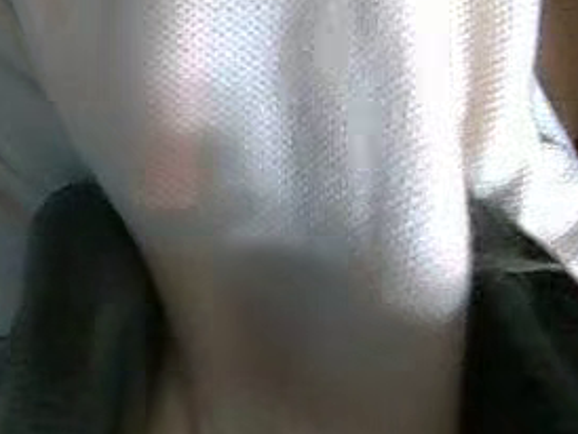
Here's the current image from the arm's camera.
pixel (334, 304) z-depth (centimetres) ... 7.5
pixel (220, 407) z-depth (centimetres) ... 8.3
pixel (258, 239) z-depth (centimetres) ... 7.5
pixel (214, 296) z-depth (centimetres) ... 7.8
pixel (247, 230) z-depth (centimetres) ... 7.5
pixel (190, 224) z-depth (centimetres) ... 7.5
